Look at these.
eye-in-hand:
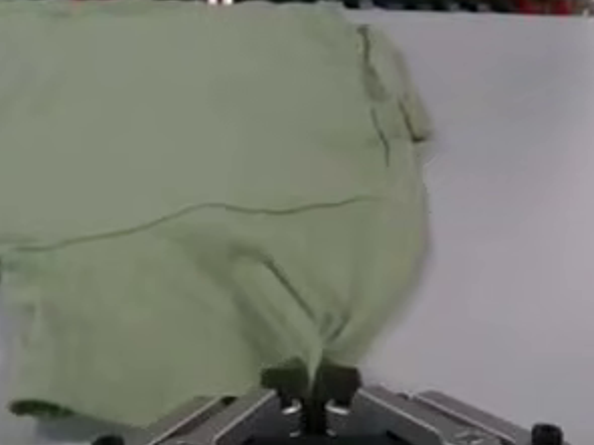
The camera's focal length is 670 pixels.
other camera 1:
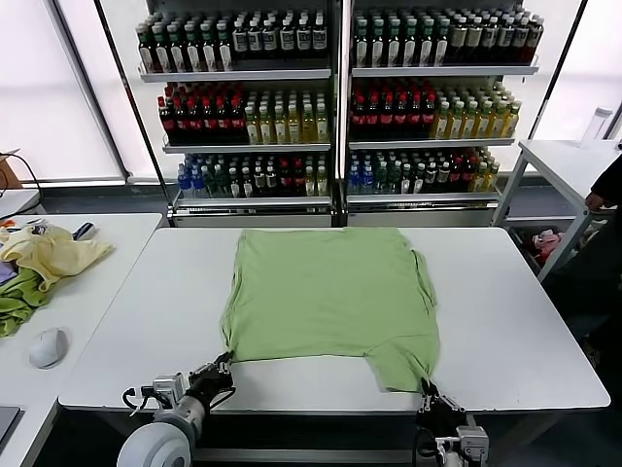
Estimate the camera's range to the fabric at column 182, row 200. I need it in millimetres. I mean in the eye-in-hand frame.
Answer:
about 341 mm
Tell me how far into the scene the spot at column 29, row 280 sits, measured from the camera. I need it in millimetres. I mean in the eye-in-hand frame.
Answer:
about 273 mm
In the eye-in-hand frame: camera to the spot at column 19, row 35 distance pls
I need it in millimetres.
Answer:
about 569 mm
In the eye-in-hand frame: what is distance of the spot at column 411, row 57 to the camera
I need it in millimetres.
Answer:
about 556 mm
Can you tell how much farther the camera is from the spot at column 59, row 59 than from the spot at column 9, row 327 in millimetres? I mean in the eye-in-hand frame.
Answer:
about 261 mm
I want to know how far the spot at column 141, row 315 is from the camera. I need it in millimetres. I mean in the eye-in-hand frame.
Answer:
about 275 mm
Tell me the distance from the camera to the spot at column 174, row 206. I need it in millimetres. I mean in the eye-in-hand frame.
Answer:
about 334 mm
